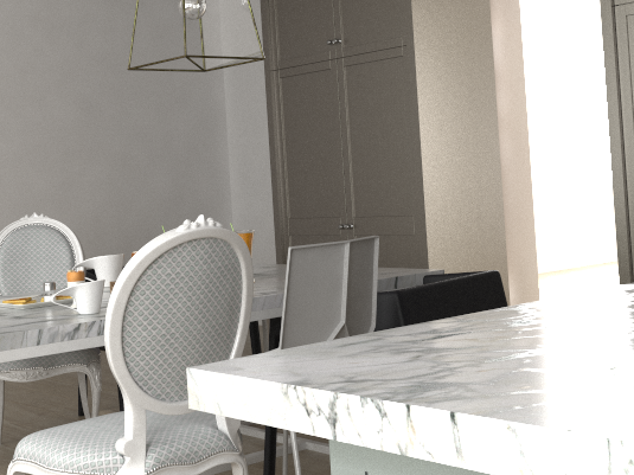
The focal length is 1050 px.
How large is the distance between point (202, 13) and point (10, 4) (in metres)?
2.88

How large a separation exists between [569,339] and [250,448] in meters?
2.67

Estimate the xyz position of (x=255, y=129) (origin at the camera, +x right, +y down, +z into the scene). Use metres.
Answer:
(-0.38, -0.67, 6.52)

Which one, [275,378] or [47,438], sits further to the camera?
[47,438]

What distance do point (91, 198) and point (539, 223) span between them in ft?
14.3

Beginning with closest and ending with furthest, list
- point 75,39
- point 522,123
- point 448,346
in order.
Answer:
point 448,346 → point 522,123 → point 75,39

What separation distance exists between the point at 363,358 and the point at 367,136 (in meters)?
4.23

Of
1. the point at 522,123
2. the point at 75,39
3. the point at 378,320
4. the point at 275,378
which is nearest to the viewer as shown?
the point at 275,378

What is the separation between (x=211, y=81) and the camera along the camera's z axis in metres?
6.64

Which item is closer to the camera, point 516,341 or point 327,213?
point 516,341

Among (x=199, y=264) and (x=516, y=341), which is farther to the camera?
(x=199, y=264)

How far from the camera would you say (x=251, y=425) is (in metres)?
3.91

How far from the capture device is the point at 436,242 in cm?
494

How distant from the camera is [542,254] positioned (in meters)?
9.04

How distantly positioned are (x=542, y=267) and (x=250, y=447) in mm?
5846

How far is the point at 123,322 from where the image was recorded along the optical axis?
203cm

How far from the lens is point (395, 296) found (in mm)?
2745

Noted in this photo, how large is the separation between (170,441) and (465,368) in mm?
1345

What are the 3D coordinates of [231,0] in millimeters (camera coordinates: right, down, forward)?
(-266, -744, 3255)

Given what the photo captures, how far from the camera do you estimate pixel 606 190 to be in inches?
382

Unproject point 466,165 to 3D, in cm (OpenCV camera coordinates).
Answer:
(70, -35, 510)

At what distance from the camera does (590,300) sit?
51.5 inches

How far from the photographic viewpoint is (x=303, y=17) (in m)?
5.40
